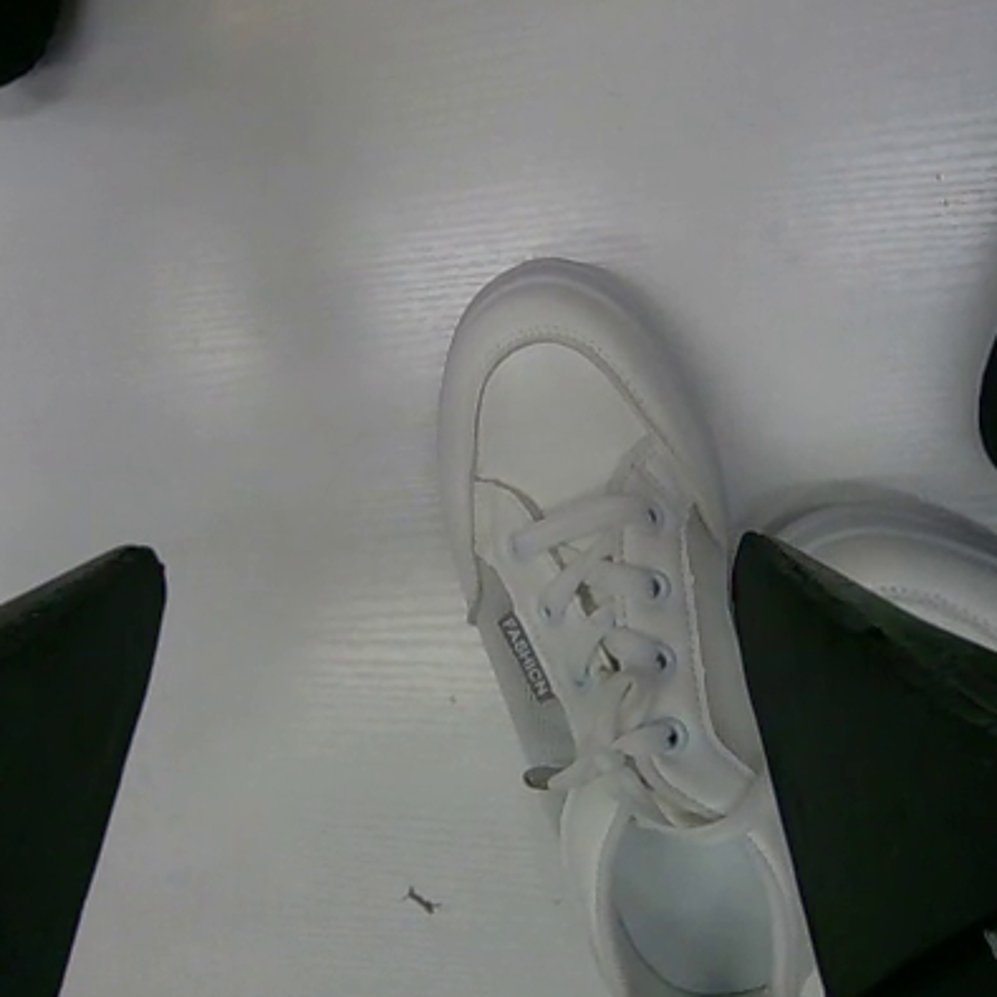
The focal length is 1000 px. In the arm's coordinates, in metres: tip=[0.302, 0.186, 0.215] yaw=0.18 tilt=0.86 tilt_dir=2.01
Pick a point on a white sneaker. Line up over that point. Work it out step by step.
White sneaker: pixel (584, 506)
Where the gripper would land: (601, 481)
Gap right in the picture ≈ -0.004 m
Gap up in the picture ≈ -0.005 m
Picture right, in the arm's axes = (cos(yaw), sin(yaw)) = (cos(0.18), sin(0.18)) = (0.984, 0.179)
Picture up, in the arm's axes = (-sin(yaw), cos(yaw)) = (-0.179, 0.984)
Move = gap right * picture right + gap up * picture up = -0.004 * (0.984, 0.179) + (-0.005) * (-0.179, 0.984) = (-0.003, -0.006) m
Target = tip + move = (0.302, 0.186) + (-0.003, -0.006) = (0.299, 0.180) m
Length of the move = sqrt((-0.003)^2 + (-0.006)^2) = 0.007 m
Lined up already (within 0.02 m)? 0.007 < 0.02, so yes
